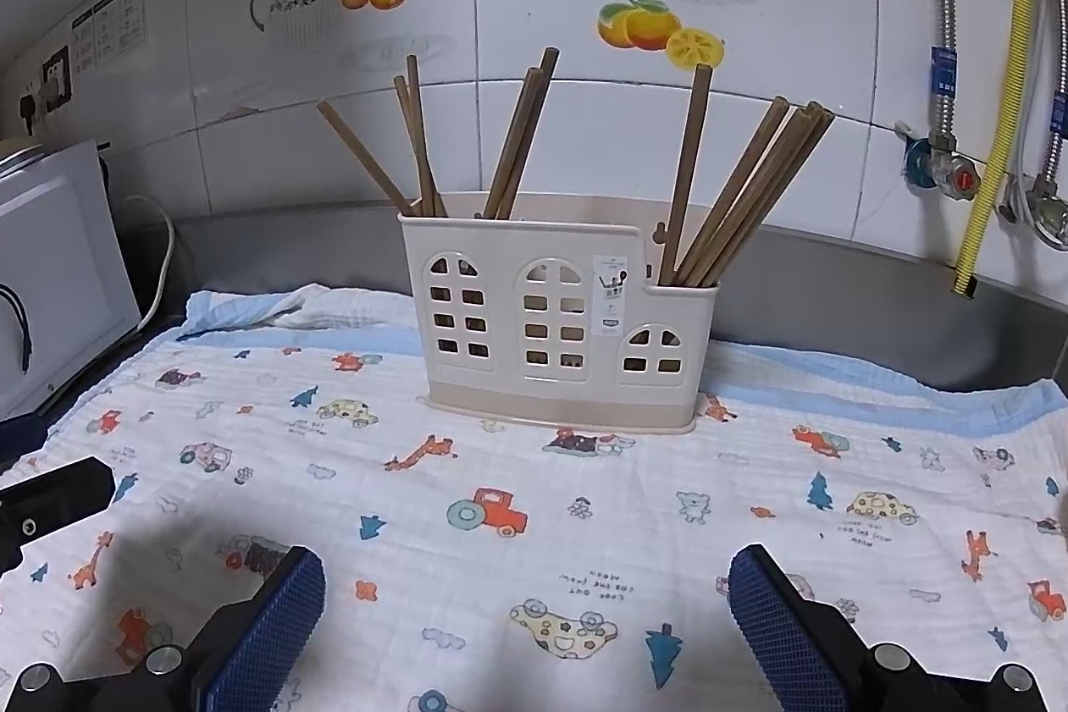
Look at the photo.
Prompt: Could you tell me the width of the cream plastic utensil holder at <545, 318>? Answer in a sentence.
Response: For the cream plastic utensil holder at <545, 318>, the width is 18.6 centimetres.

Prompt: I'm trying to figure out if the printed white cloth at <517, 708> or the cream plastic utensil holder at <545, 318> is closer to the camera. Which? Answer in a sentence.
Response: For the printed white cloth at <517, 708> versus the cream plastic utensil holder at <545, 318>, closer to the camera is the printed white cloth.

